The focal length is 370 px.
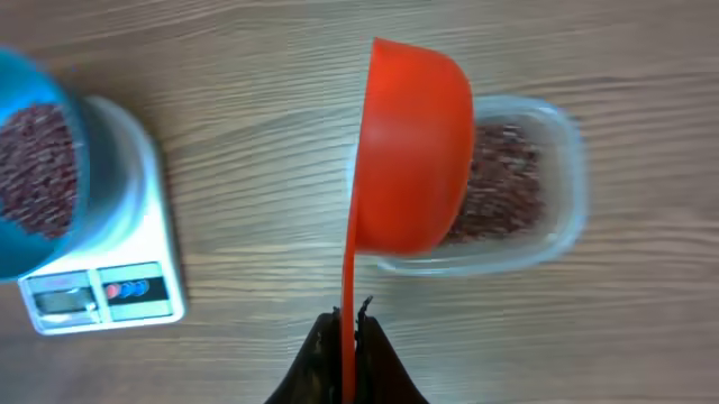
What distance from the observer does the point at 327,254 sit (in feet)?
1.108

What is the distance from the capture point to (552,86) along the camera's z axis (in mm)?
308

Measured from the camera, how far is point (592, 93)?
0.305m

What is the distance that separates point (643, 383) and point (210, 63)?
484 mm

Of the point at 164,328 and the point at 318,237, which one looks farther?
the point at 164,328

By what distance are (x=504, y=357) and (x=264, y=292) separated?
230mm

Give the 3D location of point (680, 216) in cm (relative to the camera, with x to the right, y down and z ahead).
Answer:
(27.5, 1.3, 30.6)

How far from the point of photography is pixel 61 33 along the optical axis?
347 mm

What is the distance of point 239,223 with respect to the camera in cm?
34.3

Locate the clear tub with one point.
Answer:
[557,225]

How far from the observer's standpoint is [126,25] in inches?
13.40

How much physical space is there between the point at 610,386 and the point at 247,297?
0.340 metres

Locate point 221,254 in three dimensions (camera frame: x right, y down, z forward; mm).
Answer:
(-129, 52, 347)

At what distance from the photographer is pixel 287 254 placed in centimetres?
34.1

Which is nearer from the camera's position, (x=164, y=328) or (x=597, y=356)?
(x=597, y=356)

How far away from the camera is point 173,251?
1.119ft

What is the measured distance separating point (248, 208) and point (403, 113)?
274 millimetres

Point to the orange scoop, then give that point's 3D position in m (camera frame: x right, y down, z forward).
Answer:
(410,157), at (0.014, -0.011, 0.094)

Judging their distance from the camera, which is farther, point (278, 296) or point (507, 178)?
point (278, 296)
